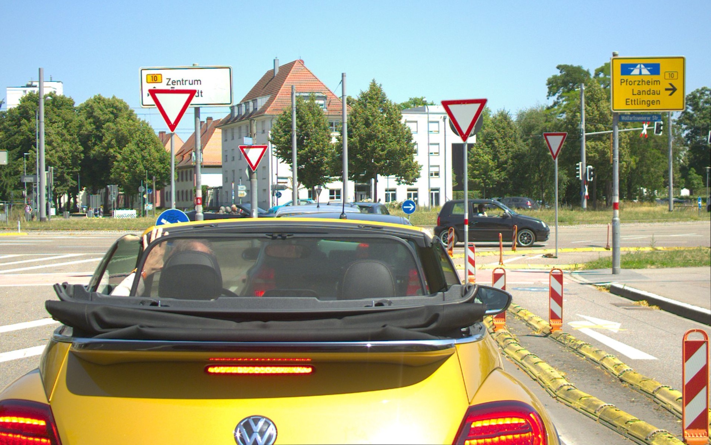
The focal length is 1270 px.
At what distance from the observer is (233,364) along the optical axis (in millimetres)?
3473

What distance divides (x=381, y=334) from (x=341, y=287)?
3.01 feet

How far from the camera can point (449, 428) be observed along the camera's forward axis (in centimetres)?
342

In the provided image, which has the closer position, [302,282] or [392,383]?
[392,383]

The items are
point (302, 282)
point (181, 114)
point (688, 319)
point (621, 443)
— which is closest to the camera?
point (302, 282)

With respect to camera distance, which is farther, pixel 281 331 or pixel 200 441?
pixel 281 331

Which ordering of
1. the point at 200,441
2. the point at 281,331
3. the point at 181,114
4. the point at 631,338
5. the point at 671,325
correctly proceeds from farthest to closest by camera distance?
the point at 181,114, the point at 671,325, the point at 631,338, the point at 281,331, the point at 200,441

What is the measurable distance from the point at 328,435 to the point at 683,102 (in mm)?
23398

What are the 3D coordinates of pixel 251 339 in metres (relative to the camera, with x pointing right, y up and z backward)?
(-0.30, -0.35, -3.71)

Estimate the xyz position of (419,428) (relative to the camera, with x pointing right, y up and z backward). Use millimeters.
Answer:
(178, -561, -3413)

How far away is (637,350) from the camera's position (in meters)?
13.3

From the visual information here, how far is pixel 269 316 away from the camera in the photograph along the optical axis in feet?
12.9

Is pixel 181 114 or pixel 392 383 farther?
pixel 181 114

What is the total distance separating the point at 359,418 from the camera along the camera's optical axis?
3.40 meters

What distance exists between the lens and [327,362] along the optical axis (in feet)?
11.9

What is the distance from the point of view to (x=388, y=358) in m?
3.65

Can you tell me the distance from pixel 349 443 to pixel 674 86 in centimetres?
2340

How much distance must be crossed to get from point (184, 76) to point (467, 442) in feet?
73.8

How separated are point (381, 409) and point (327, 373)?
0.58 ft

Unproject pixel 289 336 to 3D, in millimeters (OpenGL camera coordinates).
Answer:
(-186, -342, -3695)

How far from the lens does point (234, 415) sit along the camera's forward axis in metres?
3.39

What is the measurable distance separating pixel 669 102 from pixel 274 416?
76.5 feet

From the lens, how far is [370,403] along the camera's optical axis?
11.3ft
